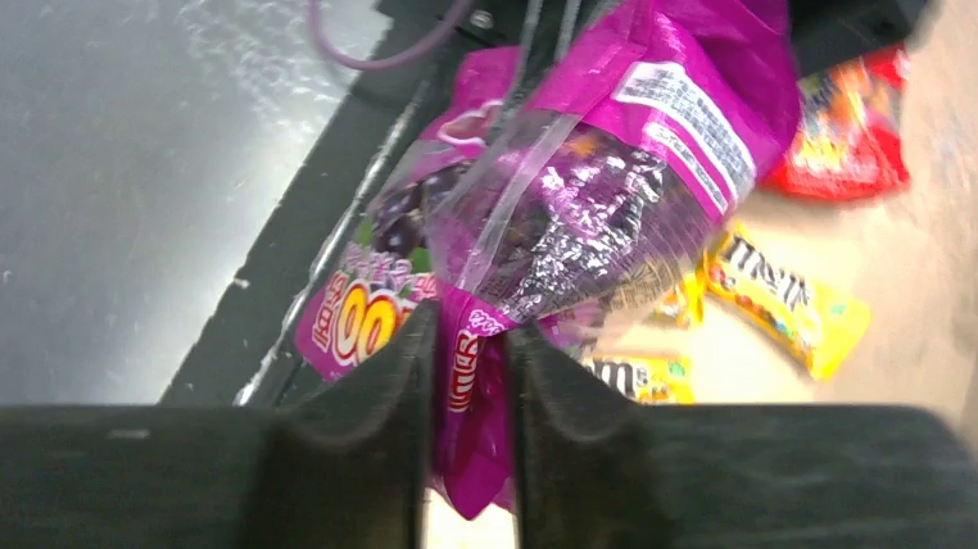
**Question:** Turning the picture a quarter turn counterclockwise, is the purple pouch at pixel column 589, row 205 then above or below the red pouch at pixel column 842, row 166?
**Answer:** Below

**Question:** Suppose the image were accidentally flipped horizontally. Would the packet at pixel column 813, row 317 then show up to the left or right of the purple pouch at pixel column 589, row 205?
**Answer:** Left

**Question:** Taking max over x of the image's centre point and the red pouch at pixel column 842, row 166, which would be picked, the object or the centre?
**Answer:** The object

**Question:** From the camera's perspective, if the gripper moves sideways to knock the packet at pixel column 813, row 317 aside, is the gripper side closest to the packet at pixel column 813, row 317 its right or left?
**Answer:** Right

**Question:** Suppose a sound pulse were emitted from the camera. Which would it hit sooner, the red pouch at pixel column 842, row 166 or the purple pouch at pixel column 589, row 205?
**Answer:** The purple pouch

